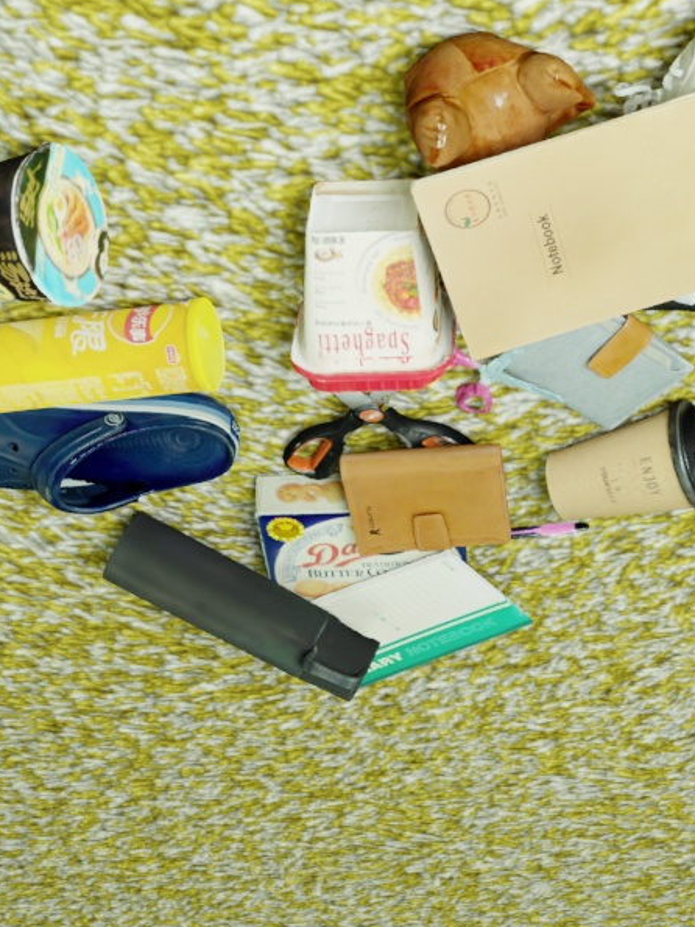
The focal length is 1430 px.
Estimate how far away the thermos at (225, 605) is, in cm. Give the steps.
Edge pixels: (116, 542), (365, 672)
Real size across the line of sight ≈ 24.4 cm
Size in pixels = √((365 - 116)² + (672 - 542)²) = 281 px
Depth = focal length · real size / size in pixels = 1430 · 24.4 / 281 = 124.2 cm
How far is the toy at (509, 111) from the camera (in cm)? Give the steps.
Edge pixels: (408, 129), (578, 75)
Real size across the line of sight ≈ 11.7 cm
Size in pixels = √((578 - 408)² + (129 - 75)²) = 178 px
Depth = focal length · real size / size in pixels = 1430 · 11.7 / 178 = 94.0 cm
